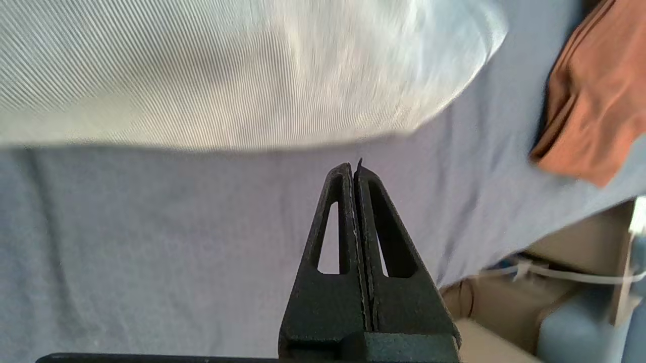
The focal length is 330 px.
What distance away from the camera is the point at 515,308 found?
116.6 centimetres

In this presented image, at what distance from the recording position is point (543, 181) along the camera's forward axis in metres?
0.453

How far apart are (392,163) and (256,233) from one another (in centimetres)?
13.4

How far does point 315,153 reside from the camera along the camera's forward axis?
0.243 m

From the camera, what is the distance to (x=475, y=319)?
1.286 meters

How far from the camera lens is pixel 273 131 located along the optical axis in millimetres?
186

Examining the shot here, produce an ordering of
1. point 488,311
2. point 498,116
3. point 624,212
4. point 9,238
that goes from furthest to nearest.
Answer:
point 488,311 → point 624,212 → point 498,116 → point 9,238

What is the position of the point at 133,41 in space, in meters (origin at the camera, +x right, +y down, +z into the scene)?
(-0.074, -0.056, 0.125)

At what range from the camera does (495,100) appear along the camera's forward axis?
358 millimetres

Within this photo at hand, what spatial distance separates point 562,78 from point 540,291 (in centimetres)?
103.3

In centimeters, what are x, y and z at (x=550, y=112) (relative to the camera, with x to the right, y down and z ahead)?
(28.6, -9.4, 41.0)

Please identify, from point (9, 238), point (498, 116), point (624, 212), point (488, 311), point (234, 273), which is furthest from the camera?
point (488, 311)

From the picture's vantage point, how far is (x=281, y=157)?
0.751ft

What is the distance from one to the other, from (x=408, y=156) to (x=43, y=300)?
0.273 m

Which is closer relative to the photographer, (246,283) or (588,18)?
(246,283)

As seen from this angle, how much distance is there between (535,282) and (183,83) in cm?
139.8

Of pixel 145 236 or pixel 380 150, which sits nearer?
pixel 145 236

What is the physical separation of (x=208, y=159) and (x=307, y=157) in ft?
0.232

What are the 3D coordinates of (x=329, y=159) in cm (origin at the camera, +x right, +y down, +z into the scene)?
(0.4, -2.1, 25.1)

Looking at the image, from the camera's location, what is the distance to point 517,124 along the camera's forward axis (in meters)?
0.389

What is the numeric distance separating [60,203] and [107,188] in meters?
0.022

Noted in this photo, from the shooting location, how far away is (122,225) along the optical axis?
0.604 ft

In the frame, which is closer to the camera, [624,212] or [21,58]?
[21,58]
